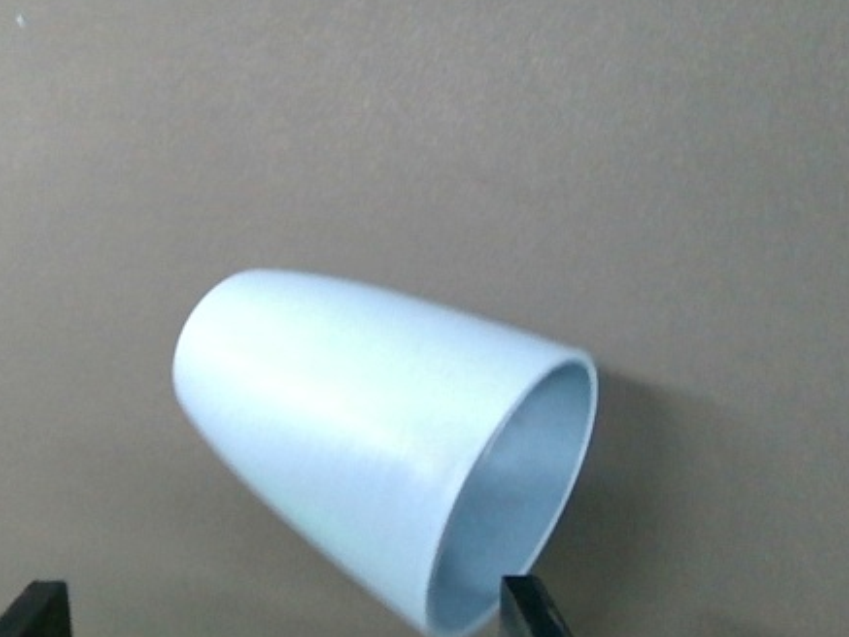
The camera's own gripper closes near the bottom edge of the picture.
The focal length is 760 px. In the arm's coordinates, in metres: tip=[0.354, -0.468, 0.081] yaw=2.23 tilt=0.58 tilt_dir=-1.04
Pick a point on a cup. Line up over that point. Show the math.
Cup: pixel (379, 441)
Going straight down, the gripper lands at: (454, 534)
Error right in the image ~ 0.018 m, ignoring height (the point only appears left of the landing spot because of the viewpoint)
Error up in the image ~ 0.042 m
Image right, in the arm's axes = (cos(yaw), sin(yaw)) = (cos(2.23), sin(2.23)) = (-0.612, 0.790)
Image up, in the arm's axes = (-sin(yaw), cos(yaw)) = (-0.790, -0.612)
Move = error right * image right + error up * image up = 0.018 * (-0.612, 0.790) + 0.042 * (-0.790, -0.612) = (-0.044, -0.011) m
New position = tip + move = (0.354, -0.468) + (-0.044, -0.011) = (0.310, -0.479) m
Distance to move = sqrt((-0.044)**2 + (-0.011)**2) = 0.045 m
Lined up to begin with (within 0.02 m)? 0.045 >= 0.02, so no
